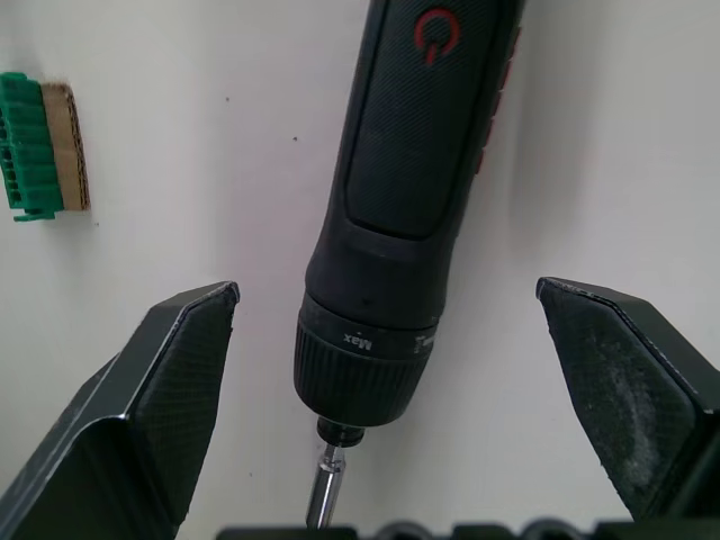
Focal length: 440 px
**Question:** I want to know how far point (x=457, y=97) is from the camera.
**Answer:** 92 mm

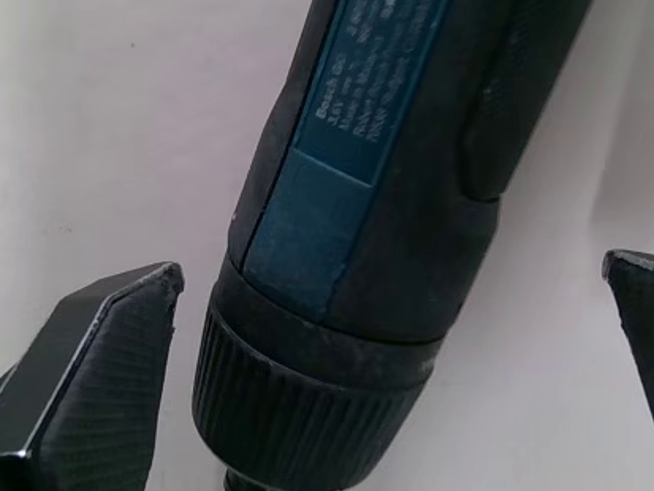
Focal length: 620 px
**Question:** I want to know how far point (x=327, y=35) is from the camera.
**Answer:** 80 mm

